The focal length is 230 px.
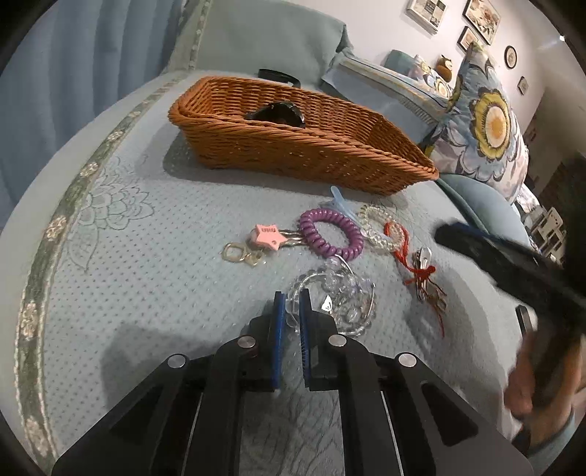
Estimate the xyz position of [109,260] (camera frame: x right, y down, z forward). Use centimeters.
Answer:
(-12.2, 1.2, 11.3)

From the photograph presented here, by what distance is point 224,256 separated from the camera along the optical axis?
143 mm

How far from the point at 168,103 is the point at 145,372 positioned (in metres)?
0.424

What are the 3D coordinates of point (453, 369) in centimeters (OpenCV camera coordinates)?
(13.2, 10.5, 12.7)

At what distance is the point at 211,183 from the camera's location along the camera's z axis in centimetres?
18.6

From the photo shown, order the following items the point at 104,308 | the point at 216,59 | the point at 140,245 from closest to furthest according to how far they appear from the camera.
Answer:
the point at 104,308, the point at 140,245, the point at 216,59

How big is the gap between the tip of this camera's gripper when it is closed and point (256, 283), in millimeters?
25

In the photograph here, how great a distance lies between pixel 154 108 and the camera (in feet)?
0.936

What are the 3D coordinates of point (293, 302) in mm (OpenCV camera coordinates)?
(0, 37, 135)

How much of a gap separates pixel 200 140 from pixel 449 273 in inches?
11.01

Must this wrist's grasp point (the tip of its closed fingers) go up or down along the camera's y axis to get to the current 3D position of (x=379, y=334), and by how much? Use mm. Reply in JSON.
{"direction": "down", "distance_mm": 28}

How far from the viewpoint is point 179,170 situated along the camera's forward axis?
18.7 centimetres

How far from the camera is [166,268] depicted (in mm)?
125

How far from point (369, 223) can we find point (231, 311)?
152 millimetres

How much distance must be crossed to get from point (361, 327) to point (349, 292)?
0.027 m

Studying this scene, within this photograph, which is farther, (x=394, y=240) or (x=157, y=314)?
(x=394, y=240)

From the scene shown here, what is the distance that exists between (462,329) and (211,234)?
236 mm

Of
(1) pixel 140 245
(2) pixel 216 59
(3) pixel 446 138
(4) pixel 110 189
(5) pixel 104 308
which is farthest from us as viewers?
(2) pixel 216 59

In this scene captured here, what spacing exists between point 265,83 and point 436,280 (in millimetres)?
329

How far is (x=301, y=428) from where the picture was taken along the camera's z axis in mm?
88

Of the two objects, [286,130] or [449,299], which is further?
[449,299]

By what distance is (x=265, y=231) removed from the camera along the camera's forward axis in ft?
0.497

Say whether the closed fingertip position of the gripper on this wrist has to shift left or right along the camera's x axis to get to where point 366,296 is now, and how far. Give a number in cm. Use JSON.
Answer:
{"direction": "right", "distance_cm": 5.3}

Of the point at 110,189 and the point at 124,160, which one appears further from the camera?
the point at 124,160

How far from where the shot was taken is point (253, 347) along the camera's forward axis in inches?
2.91

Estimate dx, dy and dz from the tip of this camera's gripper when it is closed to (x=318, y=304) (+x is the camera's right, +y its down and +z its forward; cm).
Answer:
(1.7, 0.5, 0.9)

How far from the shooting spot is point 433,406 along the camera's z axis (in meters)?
0.046
